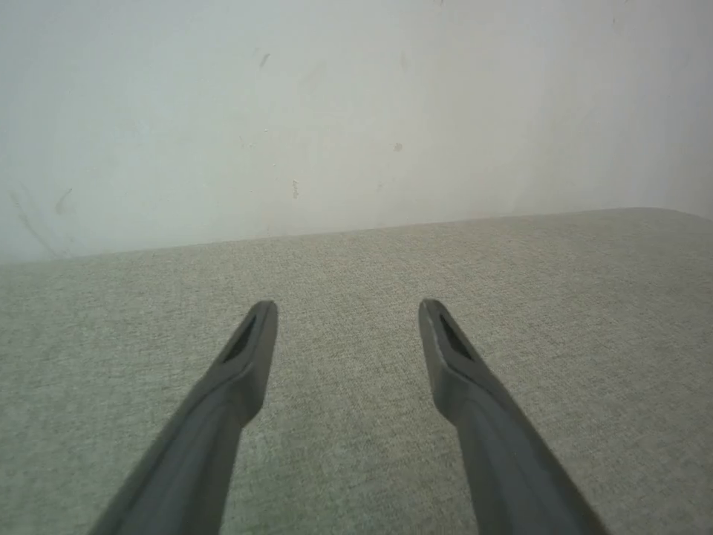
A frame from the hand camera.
In camera coordinates, the surface at (x=684, y=183) has a depth of 59 cm.
In camera coordinates, the surface at (x=165, y=196) has a depth of 36 cm.
Comparing how far the surface at (x=370, y=100) and the surface at (x=462, y=165) are from the camera, the farther is the surface at (x=462, y=165).
The distance between the lens and the surface at (x=36, y=54) is 27 cm.
